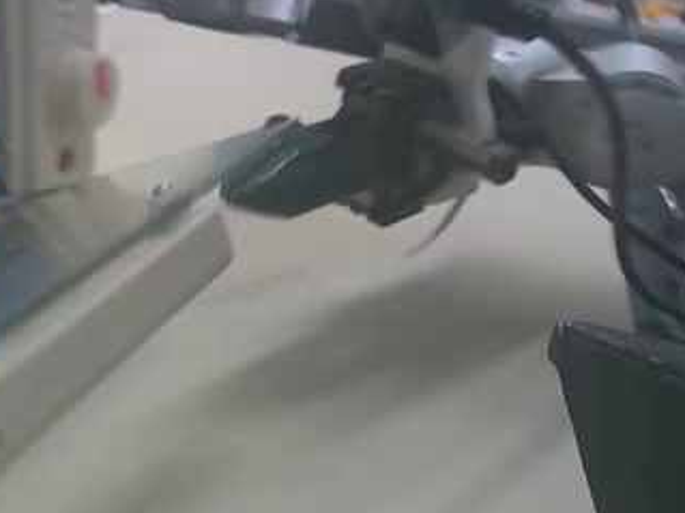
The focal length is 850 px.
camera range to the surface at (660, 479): 8.3cm.
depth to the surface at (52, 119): 35.9cm.
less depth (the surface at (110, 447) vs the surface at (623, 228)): The surface at (110, 447).
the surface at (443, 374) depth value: 34.5cm.
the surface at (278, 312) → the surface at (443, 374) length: 7.3cm.
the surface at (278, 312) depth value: 36.1cm.
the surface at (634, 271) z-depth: 40.1cm.
